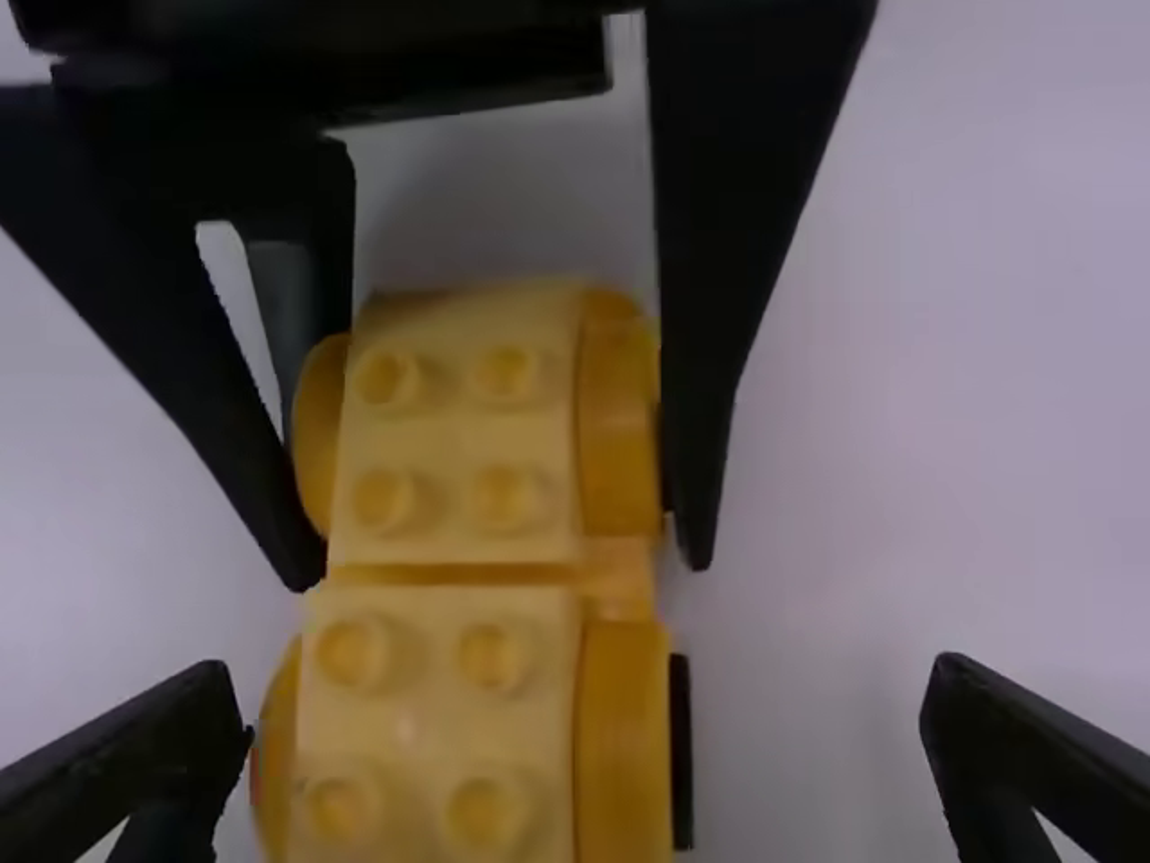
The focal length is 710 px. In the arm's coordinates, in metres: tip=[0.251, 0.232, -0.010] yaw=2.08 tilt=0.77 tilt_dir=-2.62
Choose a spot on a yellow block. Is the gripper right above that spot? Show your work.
Yellow block: at (624, 723)
Going straight down, the gripper lands at: (582, 698)
Error right in the image ~ 0.004 m
Error up in the image ~ -0.002 m
Image right, in the arm's axes = (cos(yaw), sin(yaw)) = (cos(2.08), sin(2.08)) = (-0.487, 0.873)
Image up, in the arm's axes = (-sin(yaw), cos(yaw)) = (-0.873, -0.487)
Move = error right * image right + error up * image up = 0.004 * (-0.487, 0.873) + (-0.002) * (-0.873, -0.487) = (0.000, 0.004) m
Target = tip + move = (0.251, 0.232) + (0.000, 0.004) = (0.251, 0.236) m
Distance to move = sqrt(0.000**2 + 0.004**2) = 0.004 m
Lined up (within 0.02 m)? 0.004 < 0.02, so yes
